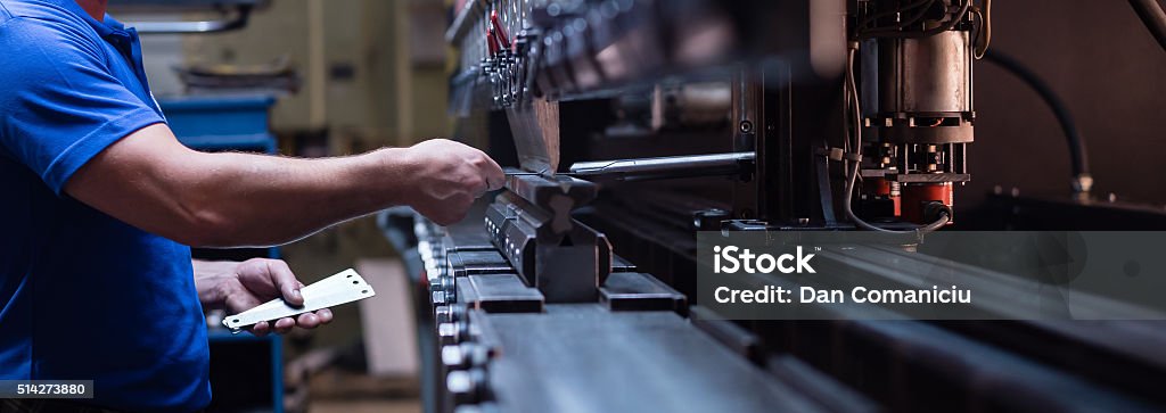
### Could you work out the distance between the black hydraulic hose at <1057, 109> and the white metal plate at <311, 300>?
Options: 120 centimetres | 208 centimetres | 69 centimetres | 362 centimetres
120 centimetres

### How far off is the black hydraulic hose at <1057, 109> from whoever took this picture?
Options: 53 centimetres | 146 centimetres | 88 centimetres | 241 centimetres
241 centimetres

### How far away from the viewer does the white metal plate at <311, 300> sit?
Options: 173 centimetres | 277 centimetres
173 centimetres

